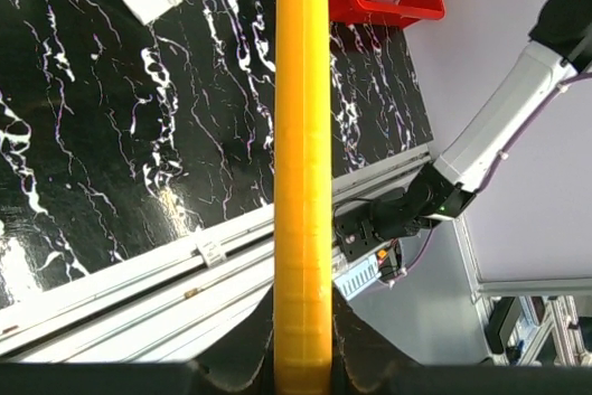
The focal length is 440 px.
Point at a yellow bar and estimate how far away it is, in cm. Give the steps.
Location: (303, 143)
Endpoints: (276, 227), (331, 227)
Apparent span = 331 − 276 = 55 px
Real span ≈ 1.0 cm
Depth = focal length × real span / apparent span = 440 × 1.0 / 55 = 8.0 cm
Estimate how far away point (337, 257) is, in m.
0.63
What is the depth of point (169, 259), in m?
0.45
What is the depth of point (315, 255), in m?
0.08
